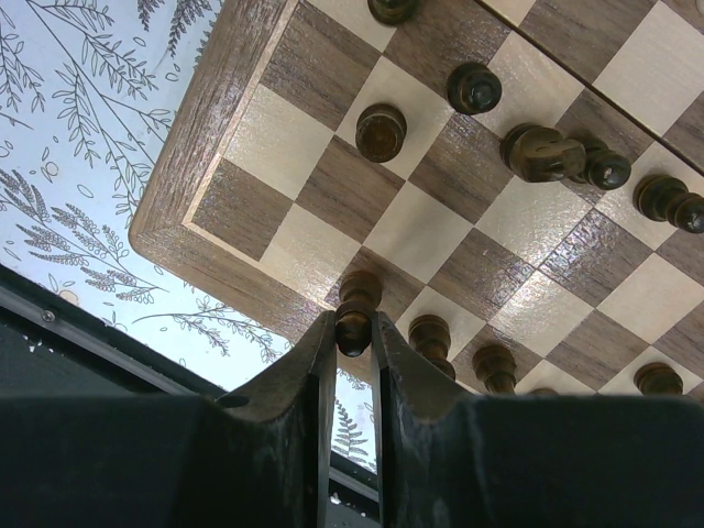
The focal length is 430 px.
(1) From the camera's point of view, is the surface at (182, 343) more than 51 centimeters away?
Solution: Nope.
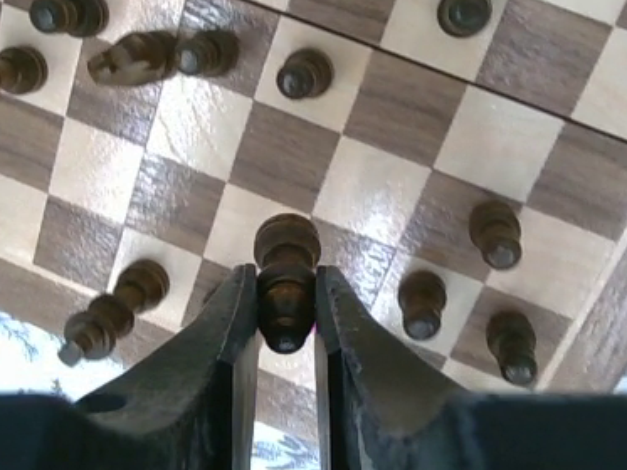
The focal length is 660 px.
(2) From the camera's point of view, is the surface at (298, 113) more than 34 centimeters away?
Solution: Nope.
